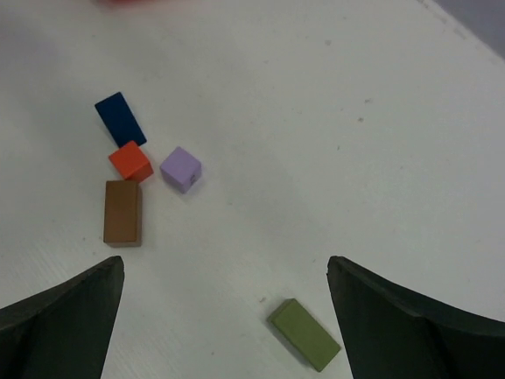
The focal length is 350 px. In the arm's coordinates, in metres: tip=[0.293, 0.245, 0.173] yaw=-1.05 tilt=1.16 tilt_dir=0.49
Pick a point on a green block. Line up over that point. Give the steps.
Green block: pixel (291, 319)
Spot straight below the gripper: (218, 288)
Error right in the image ≈ 0.063 m
Error up in the image ≈ -0.029 m
Image right, in the arm's axes = (cos(yaw), sin(yaw)) = (cos(-1.05), sin(-1.05)) = (0.498, -0.867)
Image up, in the arm's axes = (-sin(yaw), cos(yaw)) = (0.867, 0.498)
Move = error right * image right + error up * image up = 0.063 * (0.498, -0.867) + (-0.029) * (0.867, 0.498) = (0.006, -0.069) m
New position = tip + move = (0.293, 0.245) + (0.006, -0.069) = (0.299, 0.176) m
Distance to move = sqrt(0.006^2 + (-0.069)^2) = 0.069 m
Lined up already (within 0.02 m)? 0.069 >= 0.02, so no
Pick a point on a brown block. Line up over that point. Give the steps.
Brown block: pixel (122, 199)
Spot straight below the gripper: (218, 288)
Error right in the image ≈ -0.088 m
Error up in the image ≈ 0.077 m
Image right, in the arm's axes = (cos(yaw), sin(yaw)) = (cos(-1.05), sin(-1.05)) = (0.498, -0.867)
Image up, in the arm's axes = (-sin(yaw), cos(yaw)) = (0.867, 0.498)
Move = error right * image right + error up * image up = -0.088 * (0.498, -0.867) + 0.077 * (0.867, 0.498) = (0.023, 0.115) m
New position = tip + move = (0.293, 0.245) + (0.023, 0.115) = (0.316, 0.360) m
Distance to move = sqrt(0.023^2 + 0.115^2) = 0.117 m
Lined up already (within 0.02 m)? 0.117 >= 0.02, so no
